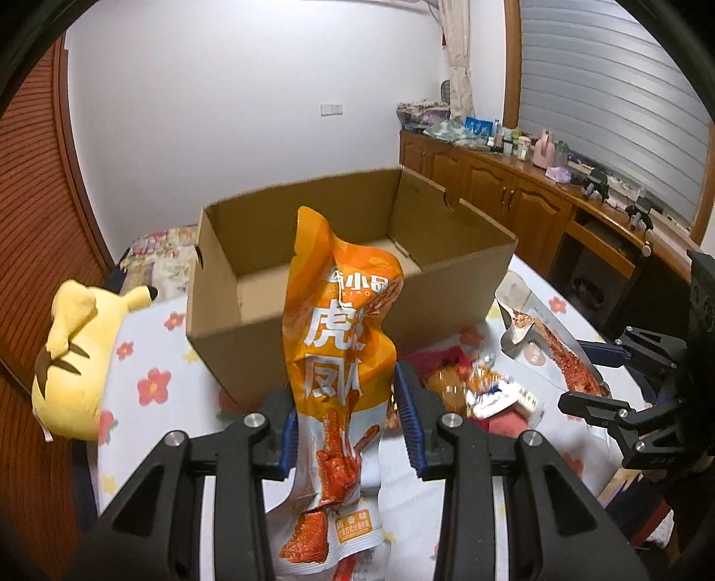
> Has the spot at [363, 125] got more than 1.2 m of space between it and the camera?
yes
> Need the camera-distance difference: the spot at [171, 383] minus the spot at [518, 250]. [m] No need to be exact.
-1.1 m
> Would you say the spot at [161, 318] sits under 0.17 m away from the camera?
no
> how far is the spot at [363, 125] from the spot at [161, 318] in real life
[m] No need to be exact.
2.1 m
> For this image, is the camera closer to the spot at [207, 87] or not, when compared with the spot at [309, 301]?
no
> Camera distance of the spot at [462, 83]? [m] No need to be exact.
1.4 m
